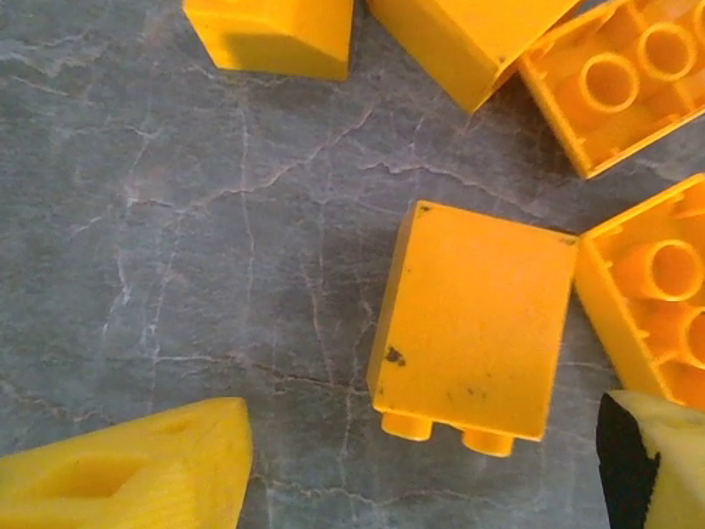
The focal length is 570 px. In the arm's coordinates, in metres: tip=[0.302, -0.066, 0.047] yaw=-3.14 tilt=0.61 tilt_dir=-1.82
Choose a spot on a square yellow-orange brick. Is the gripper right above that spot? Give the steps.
Square yellow-orange brick: pixel (472, 320)
Going straight down, the gripper lands at: (414, 416)
Gap right in the picture ≈ 0.011 m
Gap up in the picture ≈ 0.016 m
Picture right, in the arm's axes = (cos(yaw), sin(yaw)) = (cos(-3.14), sin(-3.14)) = (-1.000, -0.002)
Picture up, in the arm's axes = (-sin(yaw), cos(yaw)) = (0.002, -1.000)
Move = gap right × picture right + gap up × picture up = 0.011 × (-1.000, -0.002) + 0.016 × (0.002, -1.000) = (-0.011, -0.016) m
New position = tip + move = (0.302, -0.066) + (-0.011, -0.016) = (0.291, -0.082) m
Distance to move = √((-0.011)² + (-0.016)²) = 0.019 m
Lined up (within 0.02 m)? 0.019 < 0.02, so yes
